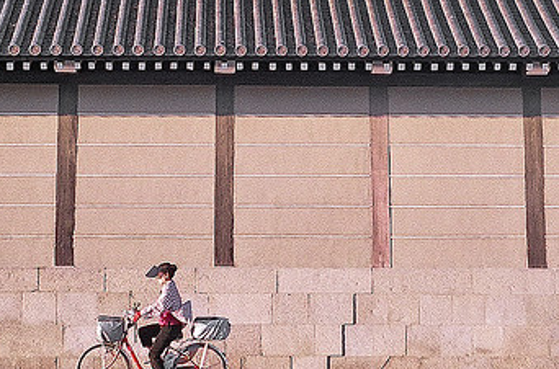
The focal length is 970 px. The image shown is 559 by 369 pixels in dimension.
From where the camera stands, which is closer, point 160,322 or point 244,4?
point 160,322

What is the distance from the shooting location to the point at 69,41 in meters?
10.9

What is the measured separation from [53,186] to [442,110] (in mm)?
4635

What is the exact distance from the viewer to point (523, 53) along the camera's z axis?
10.6 metres

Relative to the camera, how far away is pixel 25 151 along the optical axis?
1124 centimetres

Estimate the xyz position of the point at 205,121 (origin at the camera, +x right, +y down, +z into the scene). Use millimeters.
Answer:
(-869, -736, 11264)

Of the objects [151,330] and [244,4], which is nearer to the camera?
[151,330]

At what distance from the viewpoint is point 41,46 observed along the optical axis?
35.2 feet

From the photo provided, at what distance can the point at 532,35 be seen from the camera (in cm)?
1118

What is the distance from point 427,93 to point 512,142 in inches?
45.4

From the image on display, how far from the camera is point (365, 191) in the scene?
37.0 feet

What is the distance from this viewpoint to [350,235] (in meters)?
11.3

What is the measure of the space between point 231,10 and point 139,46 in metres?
1.73

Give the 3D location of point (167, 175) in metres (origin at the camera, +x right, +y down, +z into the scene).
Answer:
(-1.30, -0.11, 11.23)

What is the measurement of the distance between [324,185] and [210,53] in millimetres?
2066

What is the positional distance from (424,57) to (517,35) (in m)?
1.34

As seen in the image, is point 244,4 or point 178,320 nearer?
point 178,320

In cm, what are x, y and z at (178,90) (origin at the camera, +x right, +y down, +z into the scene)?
(-118, -110, 1127)

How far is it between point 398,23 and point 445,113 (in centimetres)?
122

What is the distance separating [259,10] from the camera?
38.7 ft

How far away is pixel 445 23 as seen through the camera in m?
11.6
